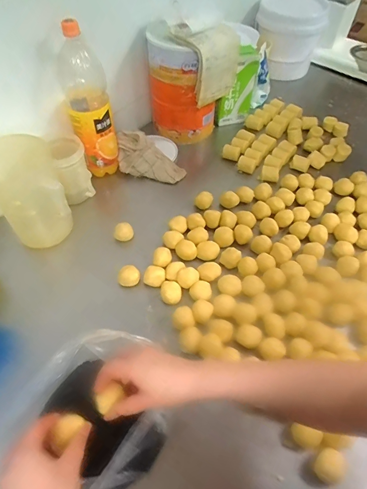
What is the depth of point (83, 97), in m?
0.697
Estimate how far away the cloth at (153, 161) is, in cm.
85.1
